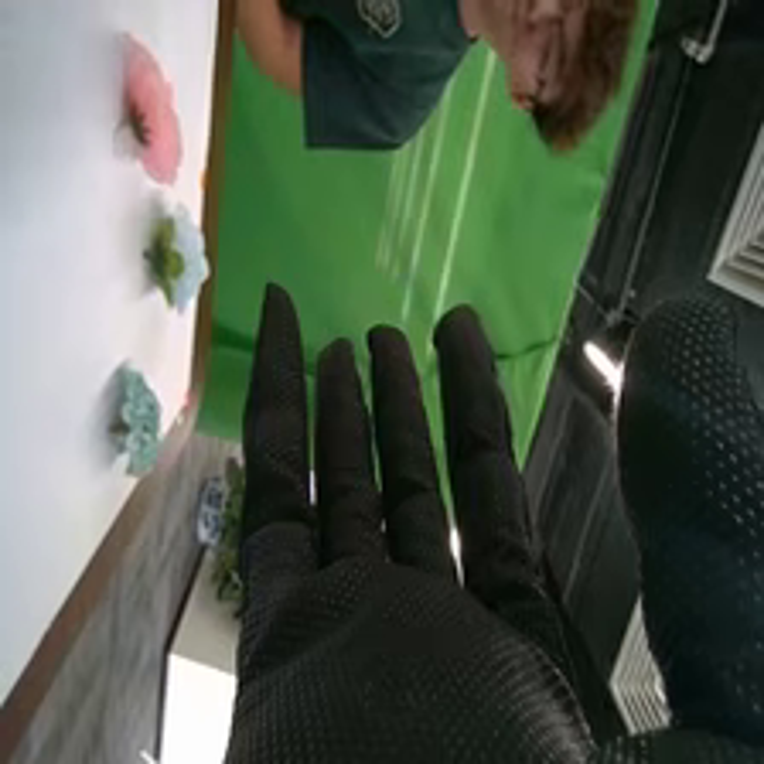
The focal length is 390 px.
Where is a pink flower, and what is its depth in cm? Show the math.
Pixel: (148, 114)
Edge pixels: (128, 112), (172, 105)
Apparent size = sqrt((172 - 128)^2 + (112 - 105)^2) = 45 px
Physical size: about 2.6 cm
Depth = focal length * physical size / apparent size = 390 * 2.6 / 45 = 22.5 cm
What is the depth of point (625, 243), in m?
2.398
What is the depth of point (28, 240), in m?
0.184
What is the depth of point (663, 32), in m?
2.205
